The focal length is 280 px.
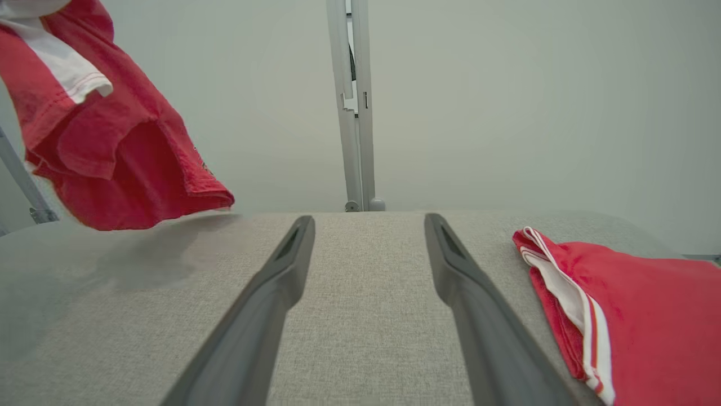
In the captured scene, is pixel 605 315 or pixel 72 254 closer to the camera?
pixel 605 315

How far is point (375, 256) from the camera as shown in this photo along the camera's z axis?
0.32 meters

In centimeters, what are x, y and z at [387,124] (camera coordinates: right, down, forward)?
(6.4, -18.1, 63.8)

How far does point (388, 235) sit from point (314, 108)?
397mm

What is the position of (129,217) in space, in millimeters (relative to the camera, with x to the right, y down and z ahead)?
(-259, 16, 306)

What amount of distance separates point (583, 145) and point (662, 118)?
162 mm

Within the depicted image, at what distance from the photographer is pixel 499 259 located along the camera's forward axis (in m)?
0.30

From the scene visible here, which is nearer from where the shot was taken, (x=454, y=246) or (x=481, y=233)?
(x=454, y=246)

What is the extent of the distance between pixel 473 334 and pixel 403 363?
0.537ft

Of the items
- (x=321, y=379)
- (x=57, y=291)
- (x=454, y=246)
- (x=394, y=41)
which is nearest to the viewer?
(x=454, y=246)

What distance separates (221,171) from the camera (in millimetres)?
723

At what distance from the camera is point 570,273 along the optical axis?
9.56 inches

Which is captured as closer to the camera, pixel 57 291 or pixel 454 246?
pixel 454 246

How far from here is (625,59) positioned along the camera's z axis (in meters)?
0.52

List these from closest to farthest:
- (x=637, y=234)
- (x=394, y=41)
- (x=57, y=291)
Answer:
(x=57, y=291) < (x=637, y=234) < (x=394, y=41)

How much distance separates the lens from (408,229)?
14.76 inches

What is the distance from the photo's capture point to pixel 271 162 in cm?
69.8

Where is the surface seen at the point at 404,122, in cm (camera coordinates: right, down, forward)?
(10.2, -18.3, 63.1)

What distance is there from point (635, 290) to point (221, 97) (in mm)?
753

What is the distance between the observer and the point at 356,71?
23.30 inches

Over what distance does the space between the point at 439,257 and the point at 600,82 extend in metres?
0.70

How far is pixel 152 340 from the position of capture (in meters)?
0.23

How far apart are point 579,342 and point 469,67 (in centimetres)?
53.0
